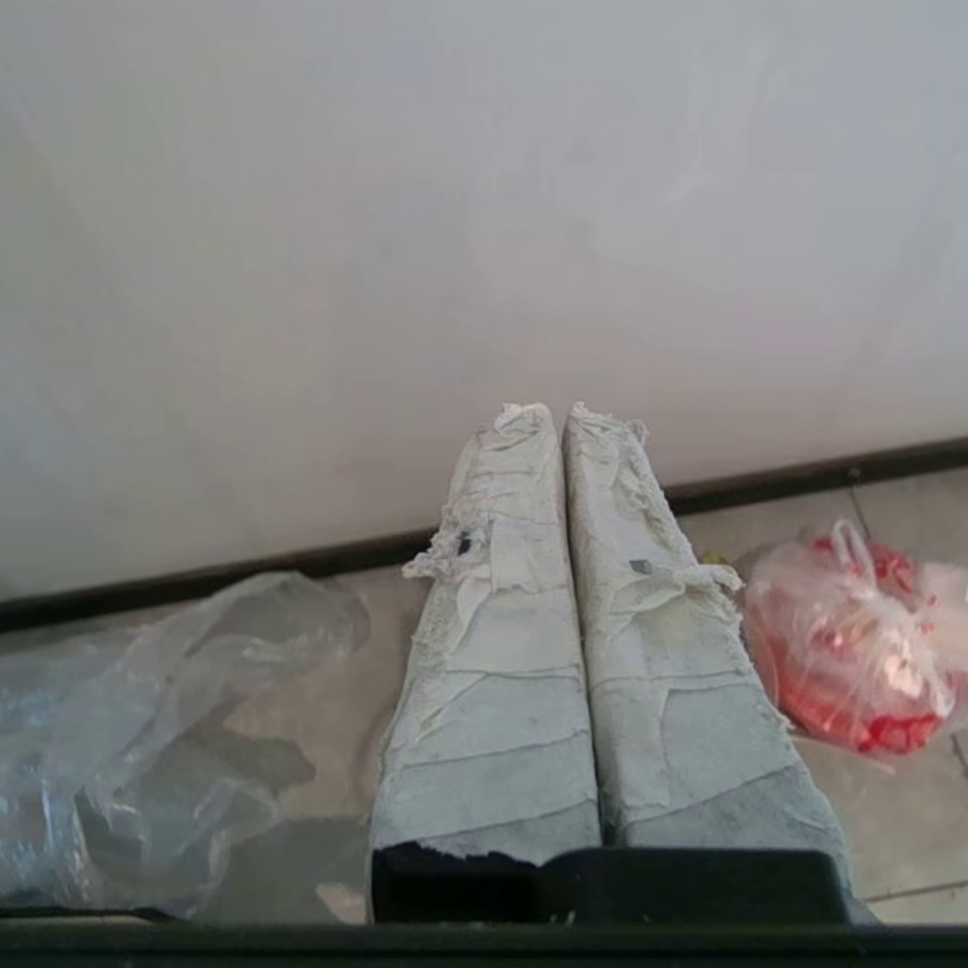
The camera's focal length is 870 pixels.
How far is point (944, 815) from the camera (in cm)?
70.9
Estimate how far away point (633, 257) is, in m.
0.571
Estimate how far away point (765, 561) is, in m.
0.758
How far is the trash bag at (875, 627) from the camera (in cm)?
69.7
